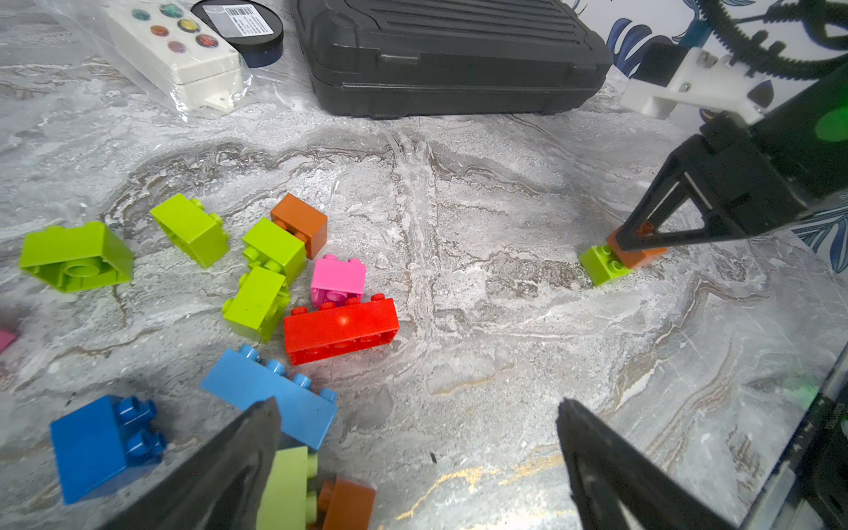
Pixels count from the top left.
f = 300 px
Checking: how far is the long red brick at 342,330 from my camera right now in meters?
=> Approx. 0.170 metres.
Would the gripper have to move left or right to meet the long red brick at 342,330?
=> Left.
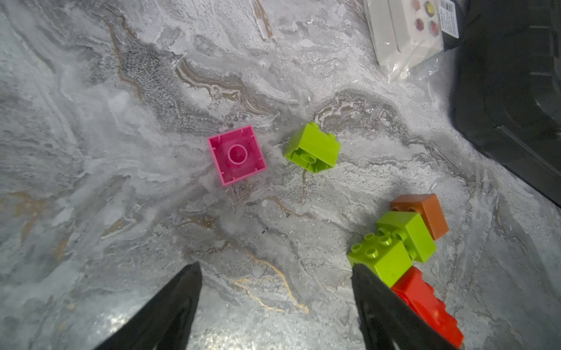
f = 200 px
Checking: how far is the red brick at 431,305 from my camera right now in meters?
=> Approx. 0.152 metres.
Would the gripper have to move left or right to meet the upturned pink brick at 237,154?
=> Left.
